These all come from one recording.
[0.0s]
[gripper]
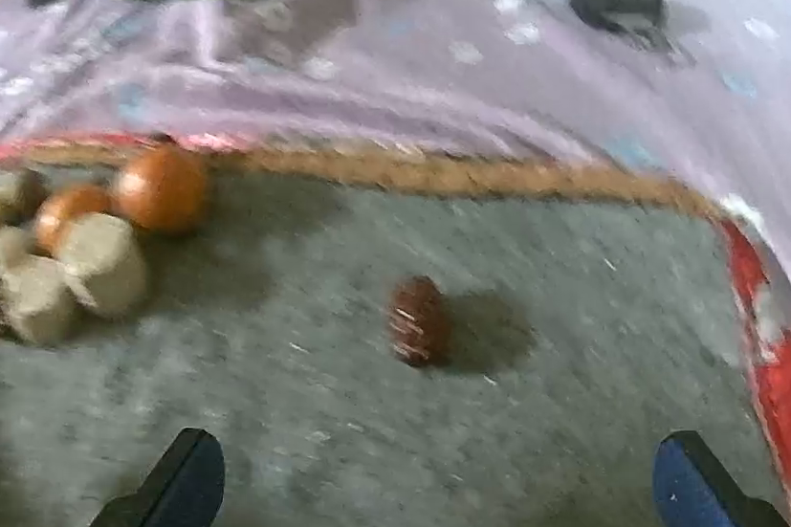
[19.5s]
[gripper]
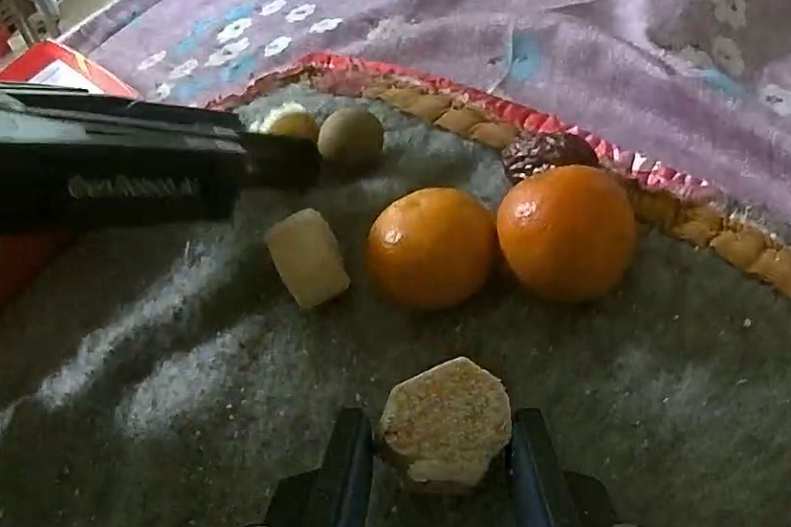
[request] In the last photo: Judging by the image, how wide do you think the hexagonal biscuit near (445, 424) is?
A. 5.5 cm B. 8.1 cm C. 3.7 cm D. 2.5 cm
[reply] D. 2.5 cm
